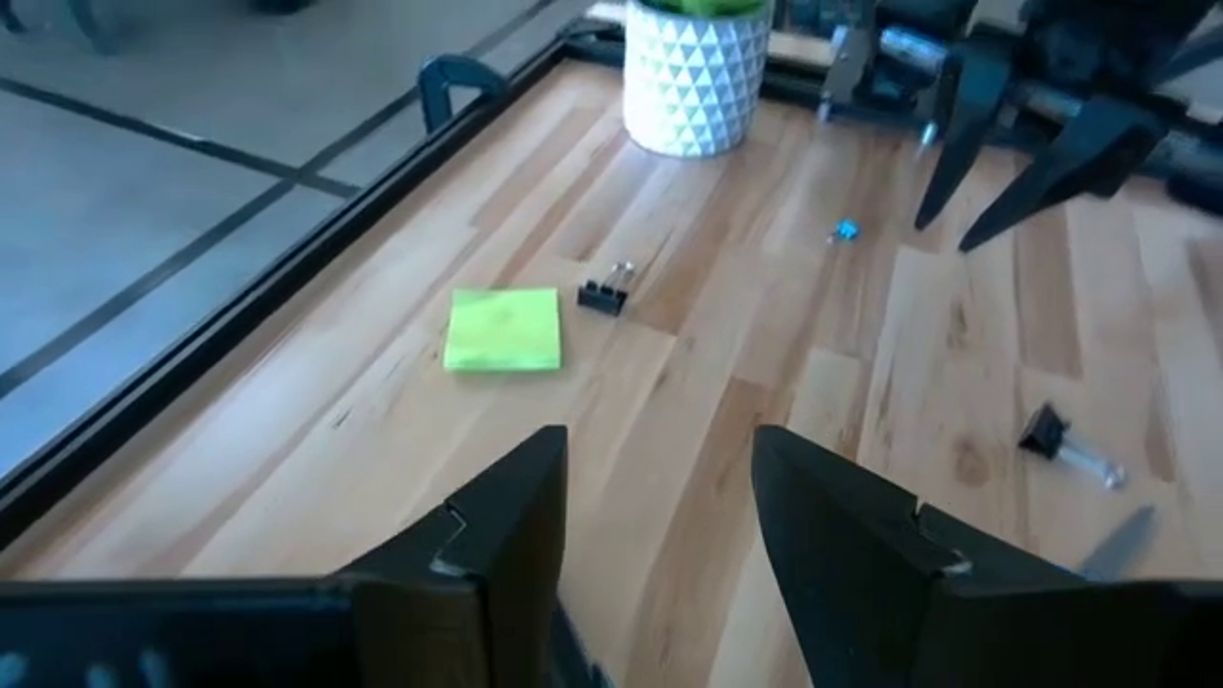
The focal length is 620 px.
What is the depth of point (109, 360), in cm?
159.2
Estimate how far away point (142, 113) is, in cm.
243.7
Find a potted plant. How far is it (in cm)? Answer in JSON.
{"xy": [694, 39], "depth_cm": 51.5}
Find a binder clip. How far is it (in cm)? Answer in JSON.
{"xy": [600, 295], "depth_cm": 45.3}
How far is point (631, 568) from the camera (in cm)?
32.6
